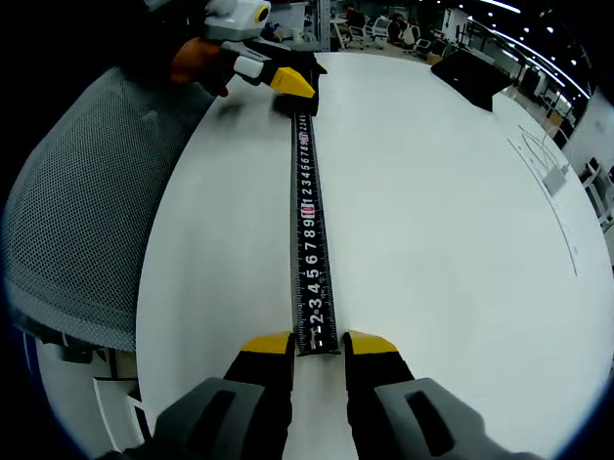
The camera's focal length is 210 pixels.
Q: How far does pixel column 286, row 189 lie from the point of view of this shot?
A: approx. 186 mm
Q: Is pixel column 207, row 167 less than 500 mm out from the lens?
A: yes
Q: What is the distance between the camera and pixel column 287, row 183?
A: approx. 190 mm
Q: Depth to pixel column 377, row 89, please.
A: approx. 294 mm
